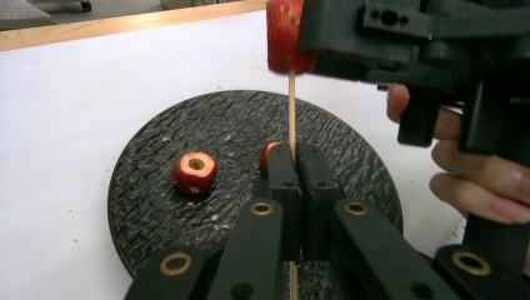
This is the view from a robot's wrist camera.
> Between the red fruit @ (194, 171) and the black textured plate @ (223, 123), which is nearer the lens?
the red fruit
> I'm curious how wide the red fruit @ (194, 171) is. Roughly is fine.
3 cm
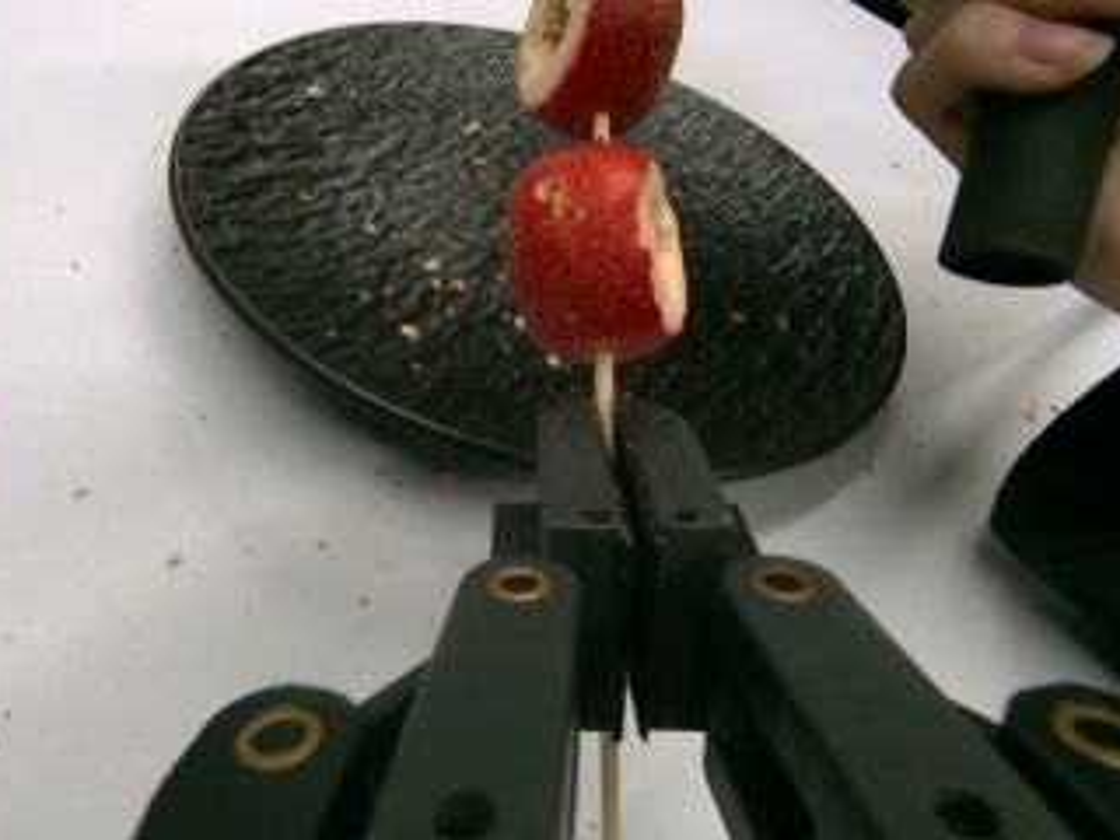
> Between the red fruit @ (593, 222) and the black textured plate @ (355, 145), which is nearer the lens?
the red fruit
